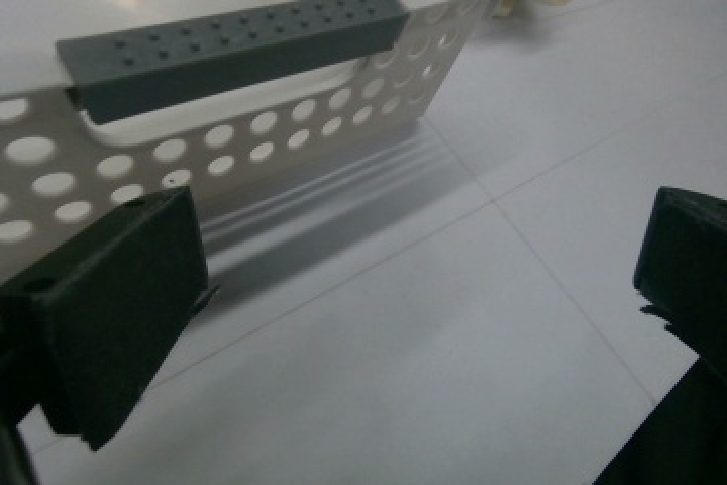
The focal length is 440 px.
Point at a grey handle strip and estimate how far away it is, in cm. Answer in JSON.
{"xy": [233, 51], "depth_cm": 9.1}
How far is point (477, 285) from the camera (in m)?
0.18
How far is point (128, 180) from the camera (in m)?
0.13
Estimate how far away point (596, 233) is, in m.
0.21
